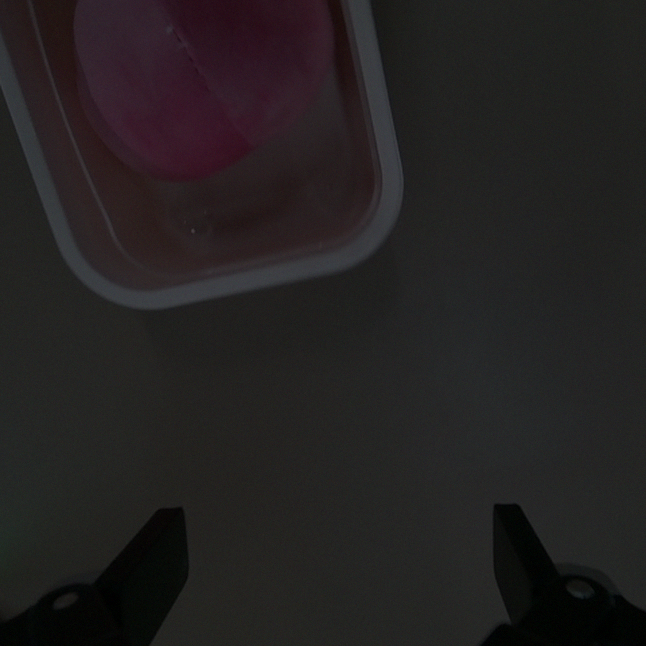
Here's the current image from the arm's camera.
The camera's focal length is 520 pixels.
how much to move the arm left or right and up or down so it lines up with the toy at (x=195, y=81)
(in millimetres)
left by 102 millimetres; up by 195 millimetres
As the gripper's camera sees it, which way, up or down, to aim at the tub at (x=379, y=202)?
up
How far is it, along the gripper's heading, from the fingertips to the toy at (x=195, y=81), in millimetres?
about 192 millimetres
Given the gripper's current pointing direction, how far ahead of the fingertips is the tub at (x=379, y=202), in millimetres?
about 194 millimetres
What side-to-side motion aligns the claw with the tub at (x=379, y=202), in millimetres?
right by 15 millimetres
